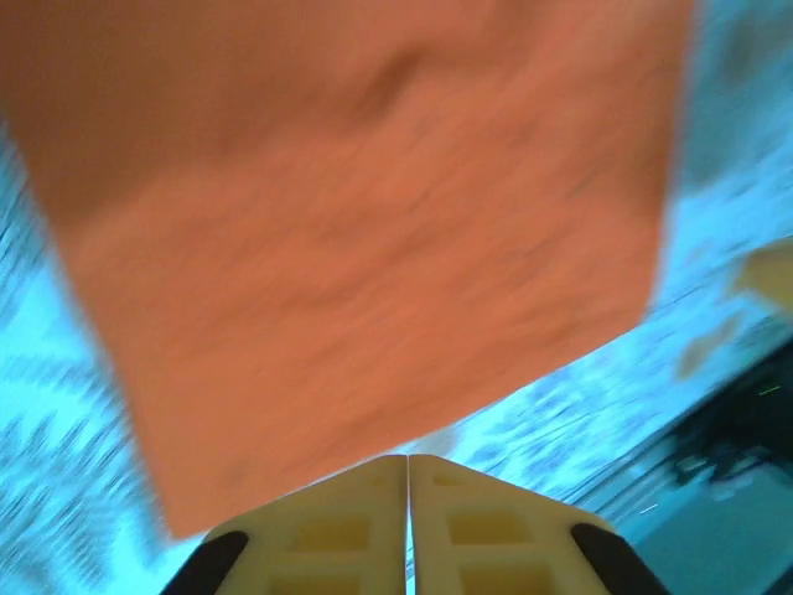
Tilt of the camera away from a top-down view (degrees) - 37 deg
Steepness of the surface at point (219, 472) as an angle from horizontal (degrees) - 2 deg
